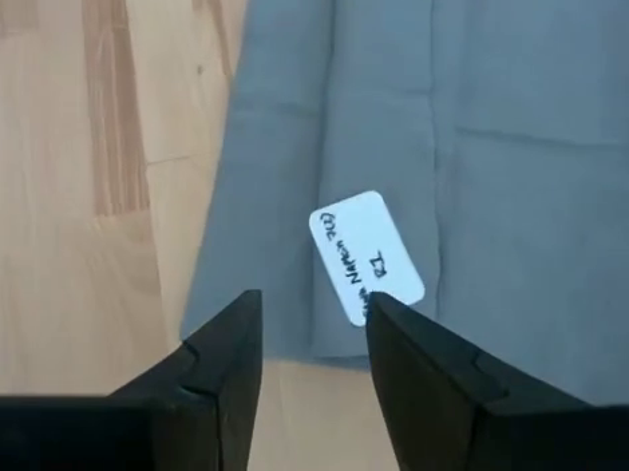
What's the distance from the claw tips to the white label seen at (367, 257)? The white label seen at (367, 257) is located 8.9 centimeters from the end effector's fingertips.
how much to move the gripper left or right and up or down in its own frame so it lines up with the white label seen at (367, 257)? In the end effector's frame, pointing the fingers straight at the white label seen at (367, 257) calls for a shift of 2.9 centimeters to the right and 2.3 centimeters down.
